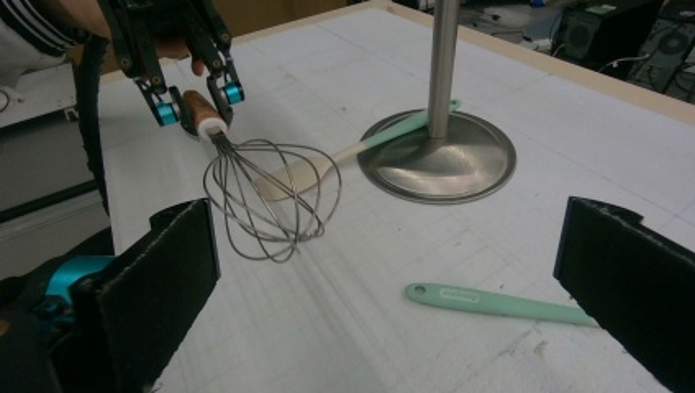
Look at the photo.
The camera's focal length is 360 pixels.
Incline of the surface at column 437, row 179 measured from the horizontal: 6°
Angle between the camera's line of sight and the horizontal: 44°
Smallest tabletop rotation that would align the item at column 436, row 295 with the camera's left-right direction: 14°
